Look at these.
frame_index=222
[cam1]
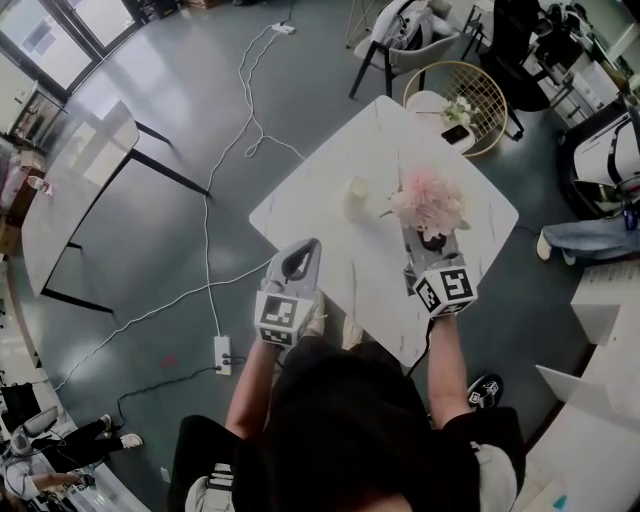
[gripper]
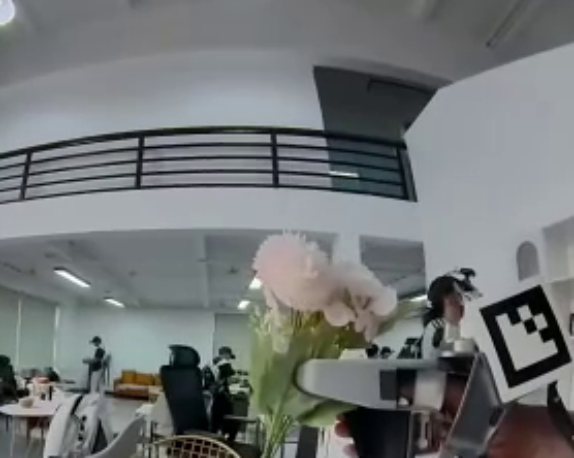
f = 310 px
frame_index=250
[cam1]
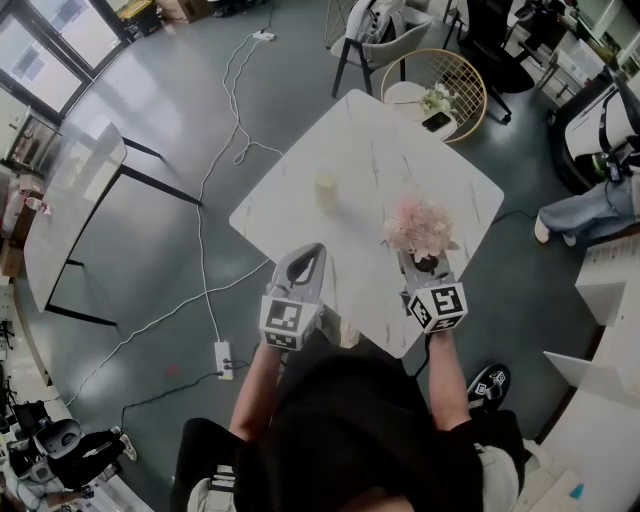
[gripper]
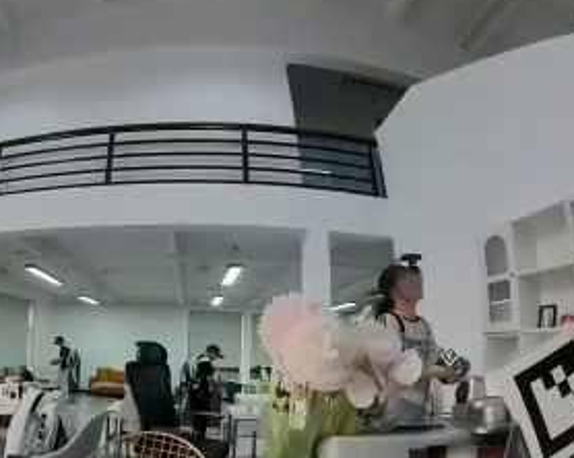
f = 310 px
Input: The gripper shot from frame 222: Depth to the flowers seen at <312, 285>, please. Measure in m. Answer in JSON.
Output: {"value_m": 0.22}
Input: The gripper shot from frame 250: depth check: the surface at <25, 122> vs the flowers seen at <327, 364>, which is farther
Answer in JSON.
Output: {"value": "surface at <25, 122>"}
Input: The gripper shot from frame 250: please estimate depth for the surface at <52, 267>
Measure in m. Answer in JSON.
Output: {"value_m": 4.06}
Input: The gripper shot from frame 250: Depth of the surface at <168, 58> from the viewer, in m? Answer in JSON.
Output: {"value_m": 4.11}
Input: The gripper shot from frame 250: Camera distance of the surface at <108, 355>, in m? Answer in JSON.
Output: {"value_m": 4.56}
